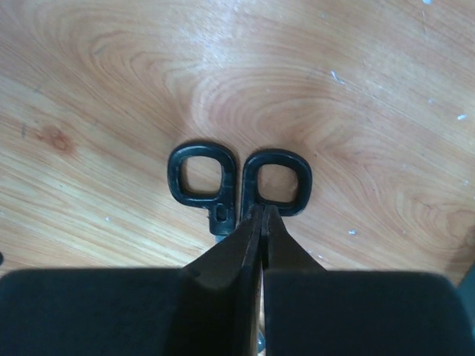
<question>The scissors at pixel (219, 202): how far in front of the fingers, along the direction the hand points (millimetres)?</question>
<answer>Approx. 6 millimetres.</answer>
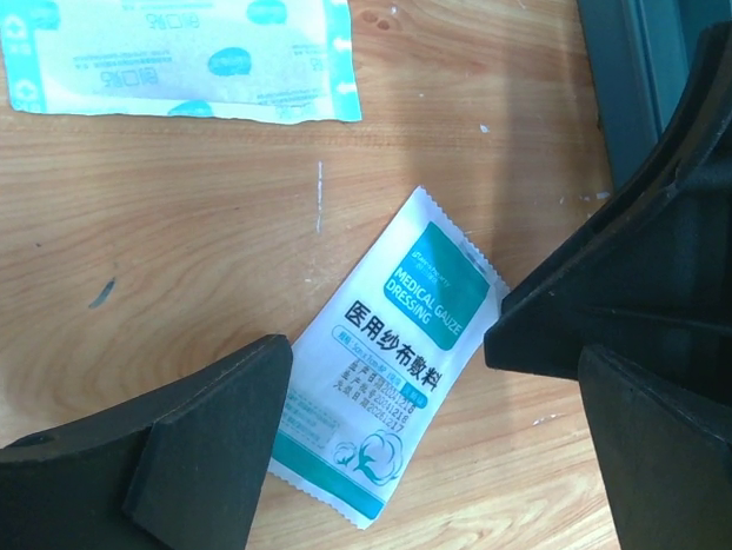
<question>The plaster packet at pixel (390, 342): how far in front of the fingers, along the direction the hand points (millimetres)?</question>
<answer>Approx. 14 millimetres.</answer>
